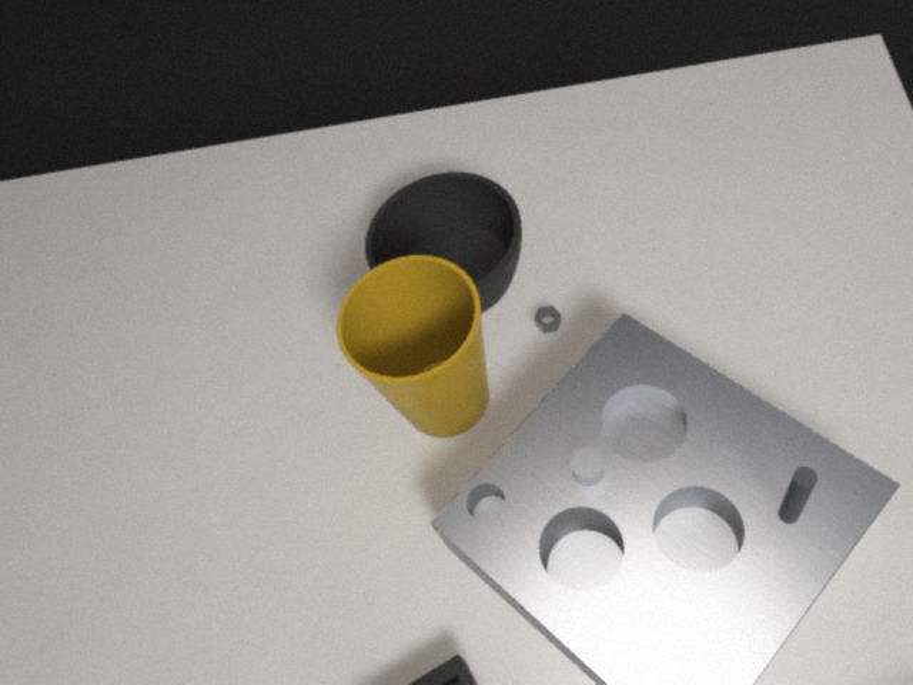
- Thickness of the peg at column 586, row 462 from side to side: 1.7 centimetres
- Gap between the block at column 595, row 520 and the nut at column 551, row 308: 4.7 centimetres
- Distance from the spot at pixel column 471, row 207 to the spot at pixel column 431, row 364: 12.5 centimetres
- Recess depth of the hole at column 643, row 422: 1.8 centimetres
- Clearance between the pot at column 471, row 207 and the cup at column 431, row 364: 1.3 centimetres
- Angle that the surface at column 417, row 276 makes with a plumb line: 7°
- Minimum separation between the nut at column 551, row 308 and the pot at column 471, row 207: 2.7 centimetres
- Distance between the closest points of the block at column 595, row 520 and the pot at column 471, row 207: 8.5 centimetres
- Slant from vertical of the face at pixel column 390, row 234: 13°
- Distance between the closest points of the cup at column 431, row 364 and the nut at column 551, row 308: 4.8 centimetres
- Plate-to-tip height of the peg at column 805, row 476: 5.3 centimetres
